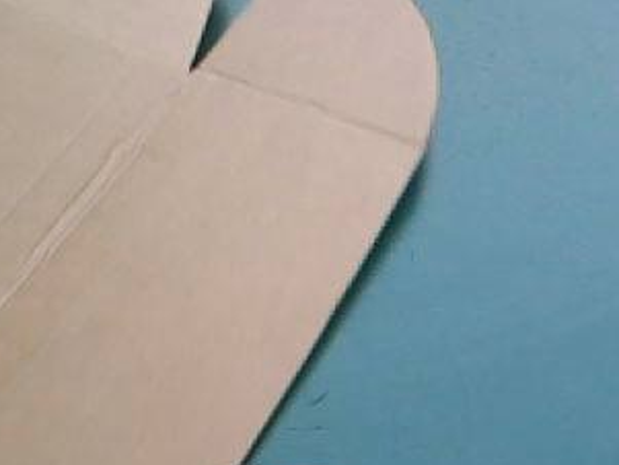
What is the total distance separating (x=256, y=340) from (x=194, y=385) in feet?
0.089

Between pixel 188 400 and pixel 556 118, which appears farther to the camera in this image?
pixel 556 118

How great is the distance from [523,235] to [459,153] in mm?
49

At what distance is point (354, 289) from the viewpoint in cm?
35.1

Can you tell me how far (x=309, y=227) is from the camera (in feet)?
1.217

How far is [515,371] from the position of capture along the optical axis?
1.079 ft

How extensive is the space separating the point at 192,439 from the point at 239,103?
16.3cm

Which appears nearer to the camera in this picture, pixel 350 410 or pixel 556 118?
pixel 350 410

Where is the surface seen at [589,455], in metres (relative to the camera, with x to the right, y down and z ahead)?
(0.084, 0.067, 0.307)

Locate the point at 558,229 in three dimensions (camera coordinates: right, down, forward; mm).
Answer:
(91, -1, 377)

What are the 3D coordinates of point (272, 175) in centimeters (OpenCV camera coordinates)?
(-1.4, -2.2, 38.9)

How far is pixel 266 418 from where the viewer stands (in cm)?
31.0

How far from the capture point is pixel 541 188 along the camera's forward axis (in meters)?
0.393

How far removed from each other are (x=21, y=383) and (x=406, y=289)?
0.435 ft

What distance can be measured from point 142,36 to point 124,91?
0.040m

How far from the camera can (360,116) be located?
1.377ft

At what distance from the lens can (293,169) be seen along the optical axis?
1.288ft

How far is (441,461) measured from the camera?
0.303 metres

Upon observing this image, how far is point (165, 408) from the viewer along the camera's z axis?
310 mm

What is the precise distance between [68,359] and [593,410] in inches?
6.51

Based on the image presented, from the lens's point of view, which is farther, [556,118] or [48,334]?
[556,118]
